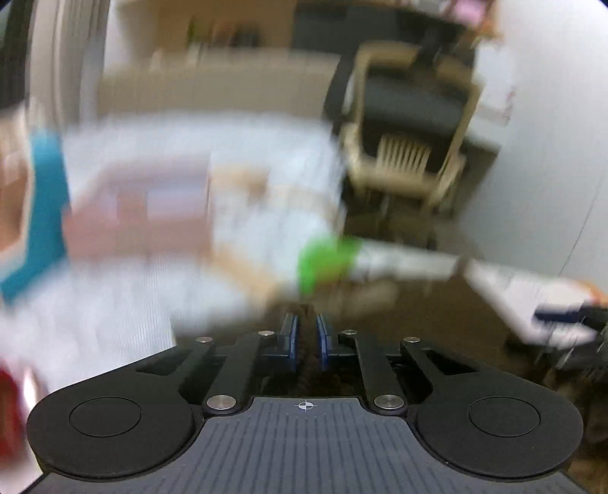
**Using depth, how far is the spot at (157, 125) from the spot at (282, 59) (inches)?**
25.4 in

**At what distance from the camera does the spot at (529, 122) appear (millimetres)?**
969 mm

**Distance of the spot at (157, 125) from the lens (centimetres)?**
104.5 cm

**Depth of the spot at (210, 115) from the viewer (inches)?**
49.5 in

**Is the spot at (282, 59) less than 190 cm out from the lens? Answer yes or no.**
Yes

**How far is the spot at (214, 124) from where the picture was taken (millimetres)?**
1067 mm

